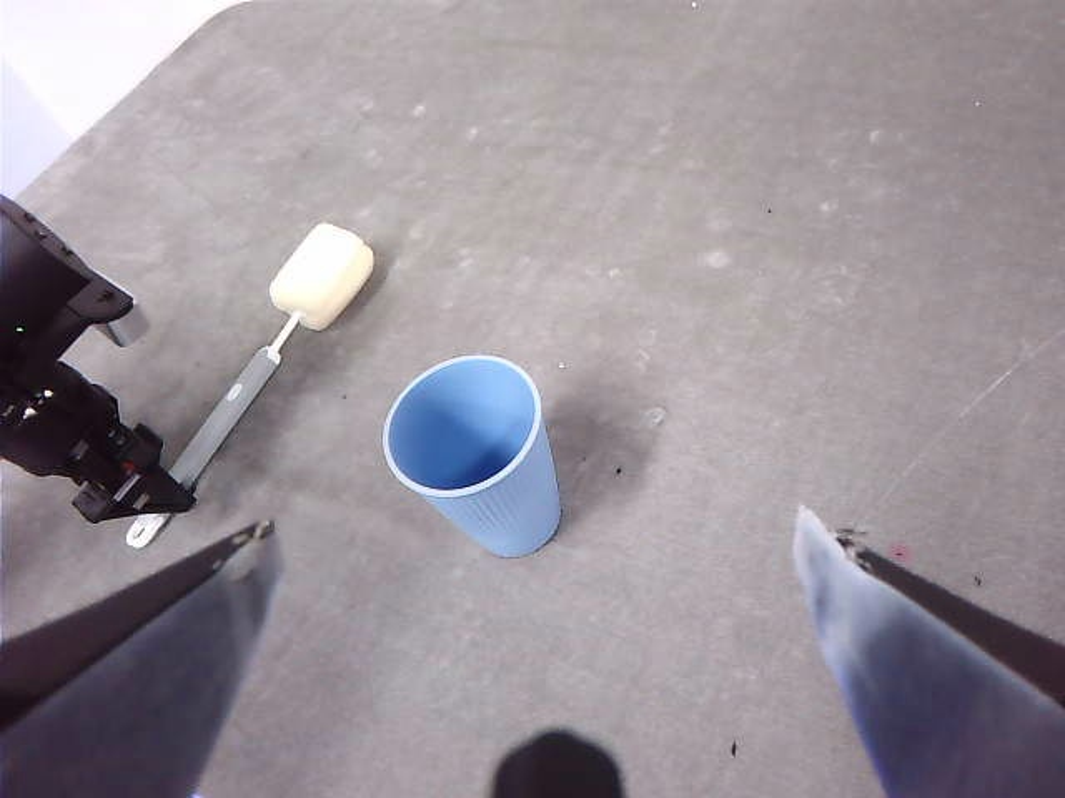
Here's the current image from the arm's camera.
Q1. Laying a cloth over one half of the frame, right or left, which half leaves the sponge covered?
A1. left

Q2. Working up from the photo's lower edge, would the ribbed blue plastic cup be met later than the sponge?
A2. no

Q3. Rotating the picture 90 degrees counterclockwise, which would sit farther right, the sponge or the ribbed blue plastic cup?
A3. the ribbed blue plastic cup

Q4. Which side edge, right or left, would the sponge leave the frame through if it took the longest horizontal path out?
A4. right

